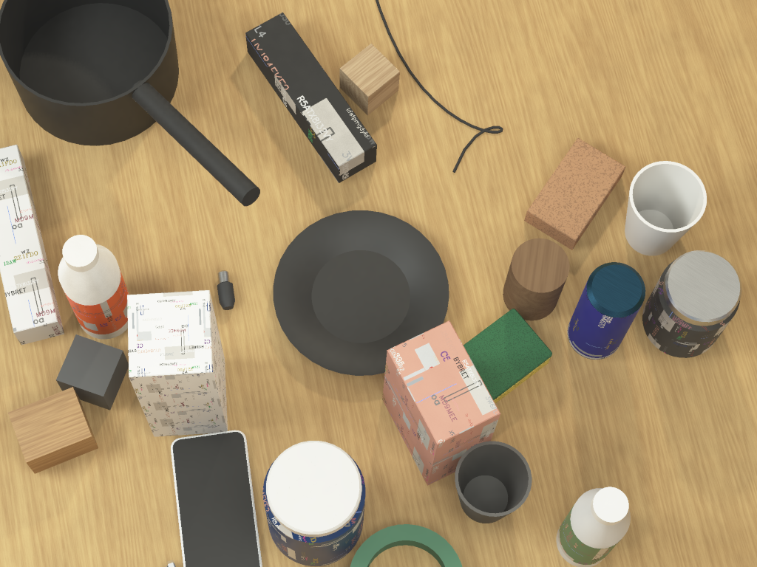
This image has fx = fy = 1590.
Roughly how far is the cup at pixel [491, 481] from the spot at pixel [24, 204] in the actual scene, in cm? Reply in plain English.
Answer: ~52 cm
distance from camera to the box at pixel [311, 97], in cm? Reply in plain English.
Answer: Around 158 cm.
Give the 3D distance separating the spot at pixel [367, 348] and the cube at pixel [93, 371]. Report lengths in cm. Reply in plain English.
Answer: Close to 26 cm.
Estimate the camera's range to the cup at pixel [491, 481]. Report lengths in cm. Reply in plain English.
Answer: The camera is 149 cm from the cup at pixel [491, 481].
